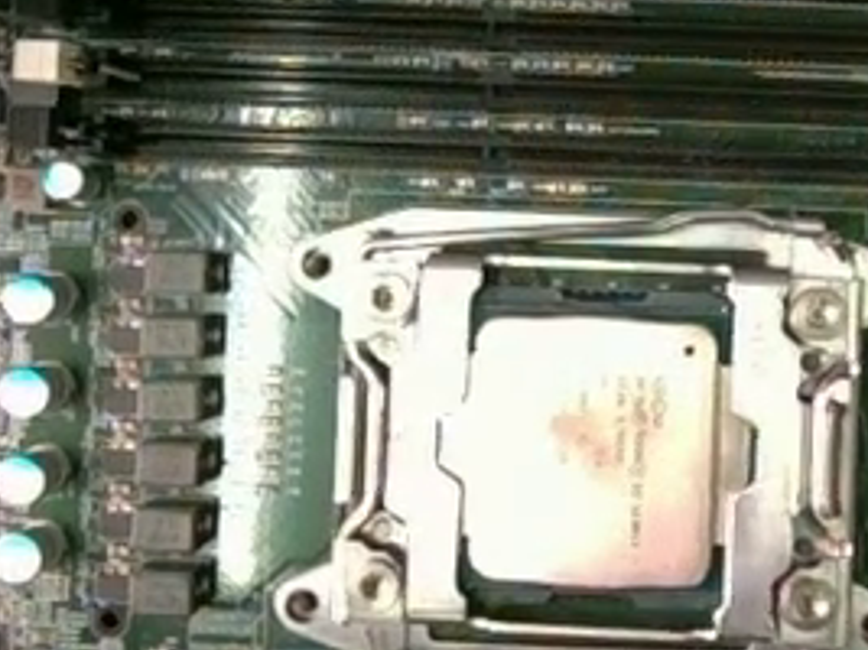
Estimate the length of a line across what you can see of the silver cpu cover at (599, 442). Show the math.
Physical size ≈ 8.2 cm
Edges: (339, 433), (852, 452)
Size in the image = √((852 − 339)² + (452 − 433)²) = 513 px
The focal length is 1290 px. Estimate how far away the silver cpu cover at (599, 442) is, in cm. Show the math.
Depth = focal length × physical size / size in the image = 1290 × 8.2 / 513 = 20.6 cm
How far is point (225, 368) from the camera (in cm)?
21.2
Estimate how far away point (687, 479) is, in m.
0.204
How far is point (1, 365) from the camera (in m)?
0.212
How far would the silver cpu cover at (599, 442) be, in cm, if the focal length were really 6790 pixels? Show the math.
Depth = focal length × physical size / size in the image = 6790 × 8.2 / 513 = 108.5 cm
